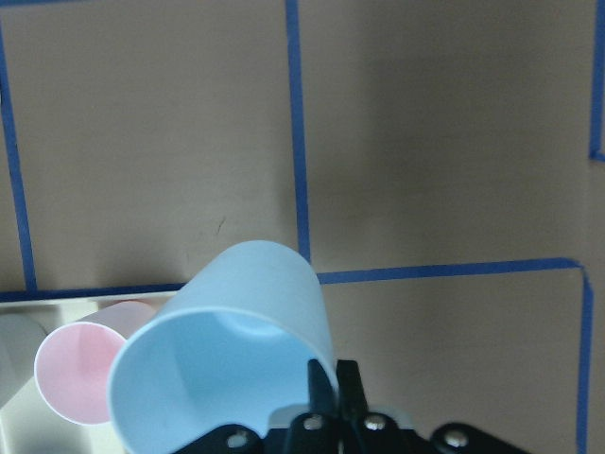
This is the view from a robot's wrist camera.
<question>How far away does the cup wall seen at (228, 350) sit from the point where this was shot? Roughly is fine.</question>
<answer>The cup wall seen at (228, 350) lies at roughly 20 cm from the camera.</answer>
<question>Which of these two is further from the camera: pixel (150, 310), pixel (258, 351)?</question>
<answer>Between pixel (258, 351) and pixel (150, 310), the one that lies farther from the camera is pixel (150, 310).</answer>
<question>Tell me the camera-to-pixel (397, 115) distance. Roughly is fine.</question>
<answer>Seen from the camera, pixel (397, 115) lies at a depth of 38 cm.</answer>
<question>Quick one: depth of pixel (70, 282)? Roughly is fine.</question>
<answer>The camera is separated from pixel (70, 282) by 40 cm.</answer>
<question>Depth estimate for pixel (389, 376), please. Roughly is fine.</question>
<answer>In this image, the depth of pixel (389, 376) is roughly 40 cm.</answer>
